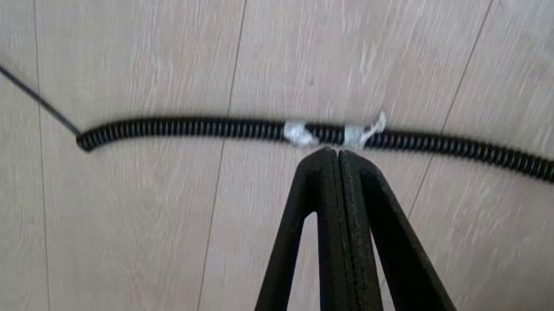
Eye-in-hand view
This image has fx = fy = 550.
### Let me know the depth of pixel (235, 172).
1) 242.1 cm
2) 29.8 cm
3) 59.8 cm
4) 120.4 cm
3)

### Of the two, pixel (520, 27) and pixel (164, 56), which one is farther back?
1) pixel (164, 56)
2) pixel (520, 27)
1)

### For this image, determine the depth of pixel (188, 117).
1) 30.3 cm
2) 57.1 cm
2)

### What's the camera depth reading for pixel (343, 48)?
1) 51.5 cm
2) 91.5 cm
1)

### Looking at this photo, what's the depth of pixel (352, 129)?
1) 12.0 cm
2) 52.9 cm
3) 19.6 cm
4) 32.2 cm
2)

### how far away is pixel (343, 48) from pixel (235, 172)
1) 17.7 cm
2) 2.0 cm
3) 8.6 cm
4) 4.2 cm
1)

